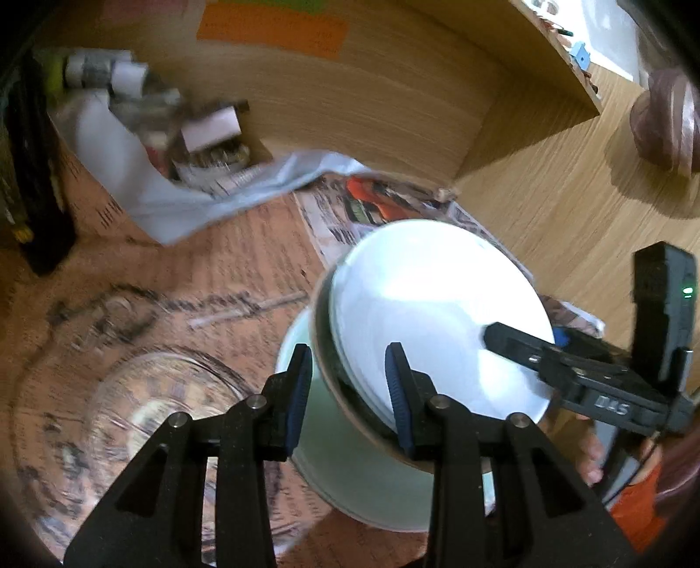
Q: Is the spot at (x=474, y=189) set back farther from the camera than the spot at (x=259, y=217)? Write 1 for yes and 0 for no.
A: 1
Q: What depth does the camera see the spot at (x=488, y=395) at, in inches? Just the number.
A: 5.6
Q: How far is the spot at (x=434, y=122) from me, looking through this camera, in inches? Just the number.
A: 16.1
Q: Distance between the spot at (x=474, y=189) and the spot at (x=419, y=289) please
(in inches) Just the number.
A: 15.6
Q: Which one is less deep in the scene, the spot at (x=304, y=159) or the spot at (x=204, y=371)?
A: spot at (x=204, y=371)
Q: Camera-to-spot at (x=419, y=289) range, in inches? Just the number.
A: 7.1
